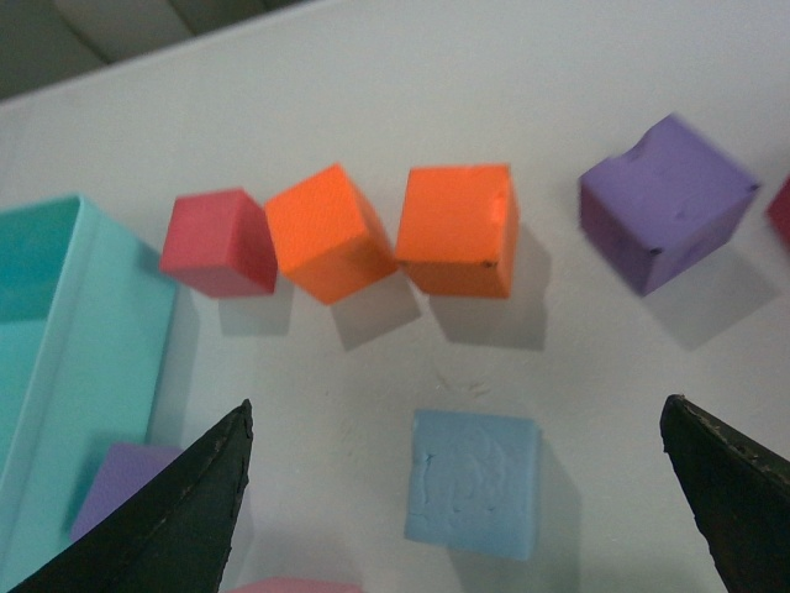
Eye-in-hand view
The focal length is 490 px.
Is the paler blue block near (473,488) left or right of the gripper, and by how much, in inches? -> It comes to 1.1 inches to the right.
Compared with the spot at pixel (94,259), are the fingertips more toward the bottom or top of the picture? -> The fingertips are closer to the bottom edge than the spot at pixel (94,259).
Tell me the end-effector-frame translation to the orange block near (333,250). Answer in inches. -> The TCP reaches the orange block near (333,250) after a tool-frame translation of 1.9 inches to the left, 2.1 inches down and 7.9 inches forward.
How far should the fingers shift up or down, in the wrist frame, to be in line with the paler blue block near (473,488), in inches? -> Target offset 4.6 inches down.
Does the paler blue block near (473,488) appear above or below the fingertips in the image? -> The paler blue block near (473,488) appears below the fingertips in the image.
